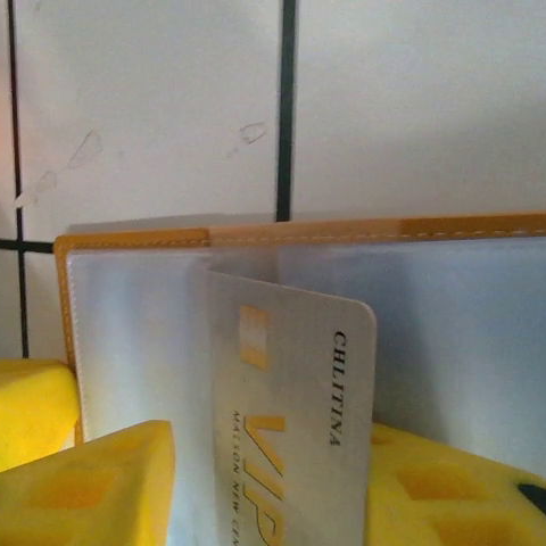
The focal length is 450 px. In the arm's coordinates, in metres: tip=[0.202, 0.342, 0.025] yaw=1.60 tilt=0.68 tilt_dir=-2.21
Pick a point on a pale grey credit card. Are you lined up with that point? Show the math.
Pale grey credit card: pixel (297, 398)
Where the gripper would land, going straight down: (249, 443)
Error right in the picture ≈ 0.017 m
Error up in the picture ≈ 0.016 m
Picture right, in the arm's axes = (cos(yaw), sin(yaw)) = (cos(1.60), sin(1.60)) = (-0.029, 1.000)
Picture up, in the arm's axes = (-sin(yaw), cos(yaw)) = (-1.000, -0.029)
Move = error right * picture right + error up * picture up = 0.017 * (-0.029, 1.000) + 0.016 * (-1.000, -0.029) = (-0.016, 0.017) m
Target = tip + move = (0.202, 0.342) + (-0.016, 0.017) = (0.186, 0.359) m
Length of the move = sqrt((-0.016)^2 + 0.017^2) = 0.023 m
Lined up (within 0.02 m)? 0.023 >= 0.02, so no
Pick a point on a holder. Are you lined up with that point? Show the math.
Holder: pixel (138, 239)
Where the gripper would land, going straight down: (249, 443)
Error right in the picture ≈ -0.041 m
Error up in the picture ≈ 0.044 m
Picture right, in the arm's axes = (cos(yaw), sin(yaw)) = (cos(1.60), sin(1.60)) = (-0.029, 1.000)
Picture up, in the arm's axes = (-sin(yaw), cos(yaw)) = (-1.000, -0.029)
Move = error right * picture right + error up * picture up = -0.041 * (-0.029, 1.000) + 0.044 * (-1.000, -0.029) = (-0.043, -0.042) m
Target = tip + move = (0.202, 0.342) + (-0.043, -0.042) = (0.159, 0.300) m
Length of the move = sqrt((-0.043)^2 + (-0.042)^2) = 0.060 m
Lined up (within 0.02 m)? 0.060 >= 0.02, so no
